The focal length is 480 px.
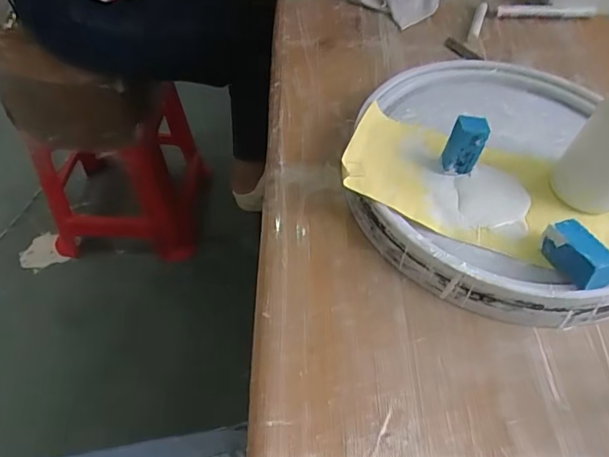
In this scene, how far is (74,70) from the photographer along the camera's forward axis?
2.848 ft

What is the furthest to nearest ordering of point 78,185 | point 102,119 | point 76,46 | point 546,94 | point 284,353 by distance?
point 78,185 → point 102,119 → point 76,46 → point 546,94 → point 284,353

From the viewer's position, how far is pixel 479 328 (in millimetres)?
370

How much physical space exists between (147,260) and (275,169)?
97.2 cm

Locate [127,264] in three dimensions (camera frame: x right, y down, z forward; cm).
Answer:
(-49.3, 9.9, 132.6)

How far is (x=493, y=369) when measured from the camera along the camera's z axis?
348 mm

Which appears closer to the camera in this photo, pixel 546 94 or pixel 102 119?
pixel 546 94

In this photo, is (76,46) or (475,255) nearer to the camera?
(475,255)

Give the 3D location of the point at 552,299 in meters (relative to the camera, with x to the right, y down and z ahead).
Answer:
(0.181, 0.052, 0.351)

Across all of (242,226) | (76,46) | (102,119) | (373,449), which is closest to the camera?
(373,449)

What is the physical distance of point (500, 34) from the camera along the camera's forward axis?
0.64 metres

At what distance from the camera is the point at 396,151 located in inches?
17.66

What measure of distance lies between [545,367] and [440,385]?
81 mm

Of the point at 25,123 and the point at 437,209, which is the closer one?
the point at 437,209

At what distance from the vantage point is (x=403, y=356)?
35.2 cm

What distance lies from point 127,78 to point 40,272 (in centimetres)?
69.9

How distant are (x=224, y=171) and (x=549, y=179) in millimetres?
998

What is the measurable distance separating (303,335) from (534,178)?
25.8 centimetres

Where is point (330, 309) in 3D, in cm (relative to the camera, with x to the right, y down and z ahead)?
(2.0, 6.2, 36.9)

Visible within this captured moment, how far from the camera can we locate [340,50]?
1.937 ft

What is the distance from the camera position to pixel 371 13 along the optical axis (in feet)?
2.09

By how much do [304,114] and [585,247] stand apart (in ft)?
0.94

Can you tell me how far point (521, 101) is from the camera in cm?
50.9
